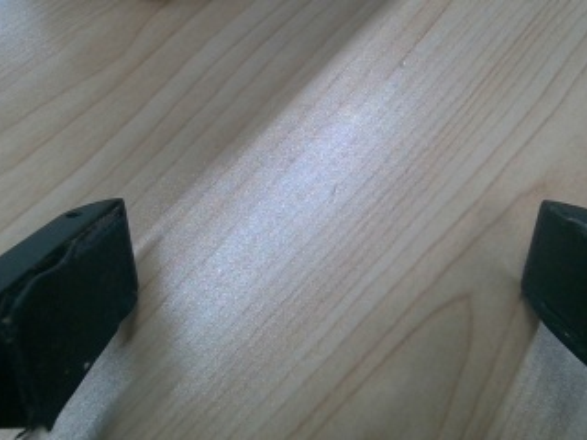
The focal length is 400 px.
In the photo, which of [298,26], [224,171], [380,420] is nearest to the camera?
[380,420]

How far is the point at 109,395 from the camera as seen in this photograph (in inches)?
3.64

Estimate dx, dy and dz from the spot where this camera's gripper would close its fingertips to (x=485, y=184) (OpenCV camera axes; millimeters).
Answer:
(43, -18, 1)

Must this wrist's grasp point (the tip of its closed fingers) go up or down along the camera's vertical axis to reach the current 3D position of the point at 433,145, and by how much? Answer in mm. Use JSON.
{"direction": "up", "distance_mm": 30}

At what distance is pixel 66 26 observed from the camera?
0.134m

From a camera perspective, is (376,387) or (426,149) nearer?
(376,387)

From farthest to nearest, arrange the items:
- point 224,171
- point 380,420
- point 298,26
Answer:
point 298,26, point 224,171, point 380,420

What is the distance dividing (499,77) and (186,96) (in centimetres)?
10.2

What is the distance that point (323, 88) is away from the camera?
0.126 meters

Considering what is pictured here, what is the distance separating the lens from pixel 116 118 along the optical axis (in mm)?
121

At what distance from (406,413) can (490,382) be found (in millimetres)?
22

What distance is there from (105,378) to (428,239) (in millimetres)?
88

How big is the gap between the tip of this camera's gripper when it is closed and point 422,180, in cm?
3.1

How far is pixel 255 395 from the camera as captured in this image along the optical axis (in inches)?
3.65

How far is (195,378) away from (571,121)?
133 mm

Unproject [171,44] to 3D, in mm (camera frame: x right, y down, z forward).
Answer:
(-40, -58, 132)

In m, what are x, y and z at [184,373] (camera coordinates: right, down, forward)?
(-0.026, 0.036, 0.094)

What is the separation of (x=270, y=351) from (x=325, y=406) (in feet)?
0.059

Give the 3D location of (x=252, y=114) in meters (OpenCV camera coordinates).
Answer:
(-0.012, -0.032, 0.122)

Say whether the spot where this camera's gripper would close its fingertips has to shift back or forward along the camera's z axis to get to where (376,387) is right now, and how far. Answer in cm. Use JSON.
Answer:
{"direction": "back", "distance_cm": 2.0}

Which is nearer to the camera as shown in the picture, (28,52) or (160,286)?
(160,286)

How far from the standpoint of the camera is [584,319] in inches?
2.88

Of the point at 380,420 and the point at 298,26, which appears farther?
the point at 298,26

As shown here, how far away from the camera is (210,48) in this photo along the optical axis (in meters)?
0.131

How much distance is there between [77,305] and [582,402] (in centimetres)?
11.3

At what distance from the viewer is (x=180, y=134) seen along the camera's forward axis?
0.390ft

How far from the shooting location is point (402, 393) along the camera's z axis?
0.093 meters
